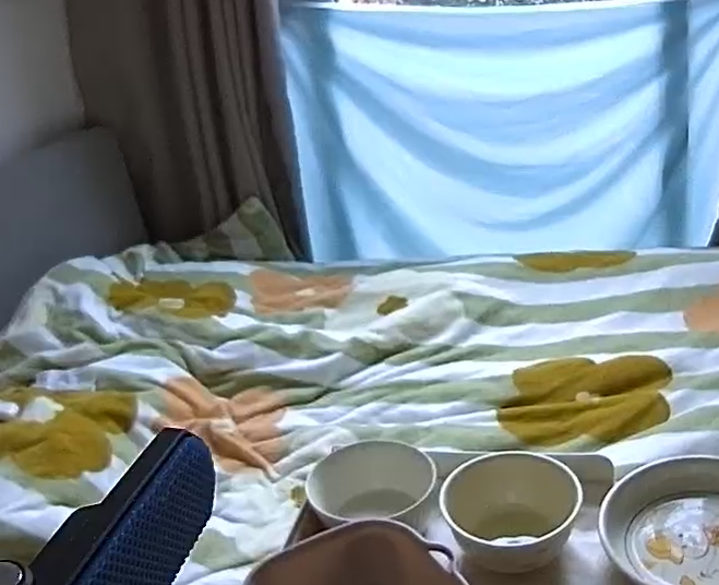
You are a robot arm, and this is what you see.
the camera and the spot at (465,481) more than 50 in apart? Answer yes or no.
No
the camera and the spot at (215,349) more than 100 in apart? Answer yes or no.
No
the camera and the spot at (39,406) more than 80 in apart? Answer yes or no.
No
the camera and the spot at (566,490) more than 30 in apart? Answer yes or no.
No
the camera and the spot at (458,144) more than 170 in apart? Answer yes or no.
No
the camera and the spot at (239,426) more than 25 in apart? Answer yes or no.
Yes
